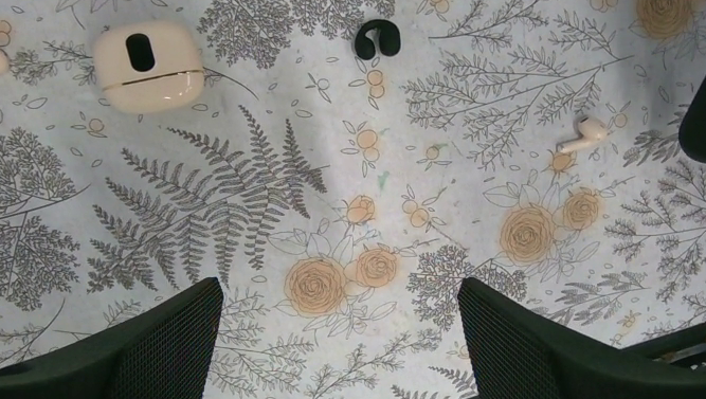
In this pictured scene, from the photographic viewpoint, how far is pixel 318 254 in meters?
0.288

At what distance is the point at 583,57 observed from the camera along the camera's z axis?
297 mm

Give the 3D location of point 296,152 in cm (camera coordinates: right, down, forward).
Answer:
(-3.4, -2.8, 27.7)

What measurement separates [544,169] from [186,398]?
0.872 ft

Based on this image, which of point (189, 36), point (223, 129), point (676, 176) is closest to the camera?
point (189, 36)

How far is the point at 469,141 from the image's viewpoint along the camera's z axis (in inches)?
11.53

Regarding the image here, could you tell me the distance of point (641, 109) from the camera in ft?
1.012

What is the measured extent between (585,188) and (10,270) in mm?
367

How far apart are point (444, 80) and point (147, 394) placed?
0.807 ft

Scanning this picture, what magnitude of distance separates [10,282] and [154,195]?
0.325 feet

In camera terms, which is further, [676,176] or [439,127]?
[676,176]

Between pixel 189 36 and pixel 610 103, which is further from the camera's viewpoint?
pixel 610 103

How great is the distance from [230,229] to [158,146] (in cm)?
6.3

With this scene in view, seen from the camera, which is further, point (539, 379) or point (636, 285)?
point (636, 285)

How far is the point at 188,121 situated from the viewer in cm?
26.5

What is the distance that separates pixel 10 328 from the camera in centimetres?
26.5

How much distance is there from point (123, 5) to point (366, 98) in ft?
0.472

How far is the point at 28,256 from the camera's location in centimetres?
26.1

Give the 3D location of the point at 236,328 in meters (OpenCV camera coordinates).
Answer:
(-0.075, 0.083, 0.287)

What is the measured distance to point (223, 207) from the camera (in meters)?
0.275

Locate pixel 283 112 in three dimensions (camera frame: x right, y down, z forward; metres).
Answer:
(-0.041, -0.051, 0.273)

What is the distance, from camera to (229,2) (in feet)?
0.853

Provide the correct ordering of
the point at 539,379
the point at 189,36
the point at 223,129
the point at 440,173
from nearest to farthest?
the point at 539,379
the point at 189,36
the point at 223,129
the point at 440,173
